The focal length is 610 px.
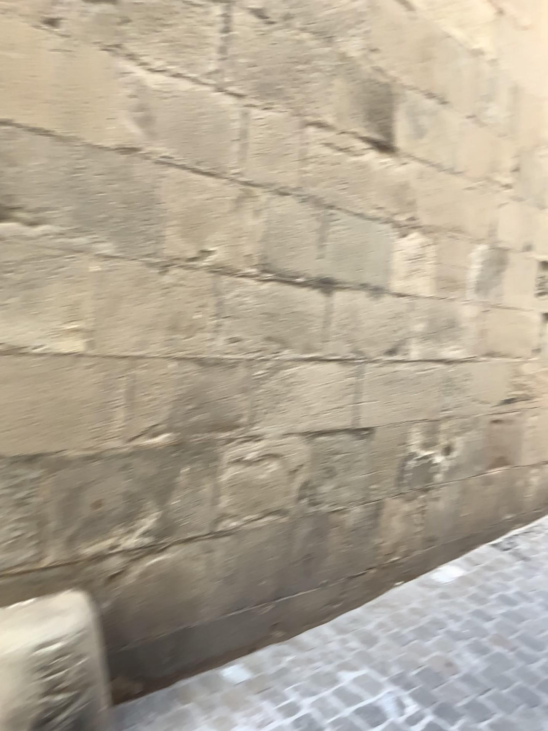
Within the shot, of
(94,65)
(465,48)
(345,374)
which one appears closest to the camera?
(94,65)

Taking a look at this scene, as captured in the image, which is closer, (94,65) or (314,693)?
(94,65)

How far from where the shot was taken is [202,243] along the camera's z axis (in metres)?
2.02

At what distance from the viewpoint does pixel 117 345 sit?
1882 millimetres

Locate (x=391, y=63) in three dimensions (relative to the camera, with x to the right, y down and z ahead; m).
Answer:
(0.47, -1.23, 2.49)

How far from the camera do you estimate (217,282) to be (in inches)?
81.7

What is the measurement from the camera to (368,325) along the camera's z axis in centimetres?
260

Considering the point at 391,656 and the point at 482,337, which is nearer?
the point at 391,656

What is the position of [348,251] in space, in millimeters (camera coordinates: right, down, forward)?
(295, -453, 2457)

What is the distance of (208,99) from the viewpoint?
6.47ft

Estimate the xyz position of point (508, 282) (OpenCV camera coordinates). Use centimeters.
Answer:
(130, -45, 341)

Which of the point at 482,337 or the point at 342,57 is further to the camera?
the point at 482,337

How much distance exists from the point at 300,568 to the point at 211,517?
0.54m

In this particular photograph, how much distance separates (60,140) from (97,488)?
1.03 metres

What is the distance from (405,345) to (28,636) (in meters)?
1.90

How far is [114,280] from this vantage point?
1.85 meters

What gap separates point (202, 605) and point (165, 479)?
525 millimetres

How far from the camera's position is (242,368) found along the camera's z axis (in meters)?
2.19

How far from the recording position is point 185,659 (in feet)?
7.17

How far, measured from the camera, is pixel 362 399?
2631 millimetres

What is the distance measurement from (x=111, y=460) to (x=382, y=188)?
1555mm

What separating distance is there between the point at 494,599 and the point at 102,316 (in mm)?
2176

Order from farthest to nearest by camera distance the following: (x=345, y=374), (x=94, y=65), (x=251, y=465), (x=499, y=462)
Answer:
1. (x=499, y=462)
2. (x=345, y=374)
3. (x=251, y=465)
4. (x=94, y=65)
